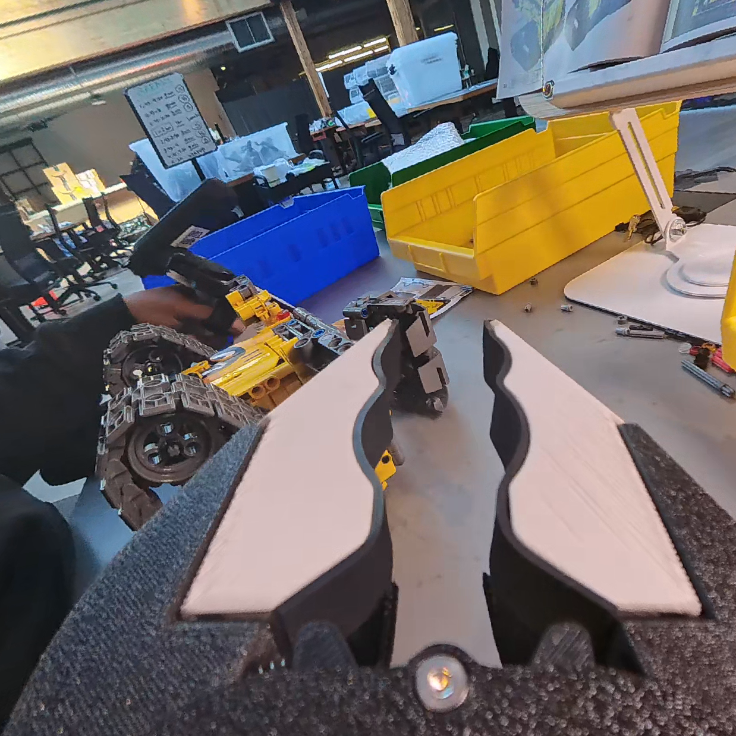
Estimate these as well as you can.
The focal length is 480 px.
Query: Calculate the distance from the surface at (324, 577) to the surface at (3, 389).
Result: 51.6 cm
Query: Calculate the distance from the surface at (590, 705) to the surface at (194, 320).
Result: 51.0 cm
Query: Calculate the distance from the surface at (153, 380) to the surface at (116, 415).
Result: 2.3 cm
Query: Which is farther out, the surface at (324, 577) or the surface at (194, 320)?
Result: the surface at (194, 320)
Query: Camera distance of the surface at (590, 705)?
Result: 4.6 cm
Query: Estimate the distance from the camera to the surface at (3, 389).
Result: 48.3 cm
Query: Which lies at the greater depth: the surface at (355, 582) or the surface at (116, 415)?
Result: the surface at (116, 415)
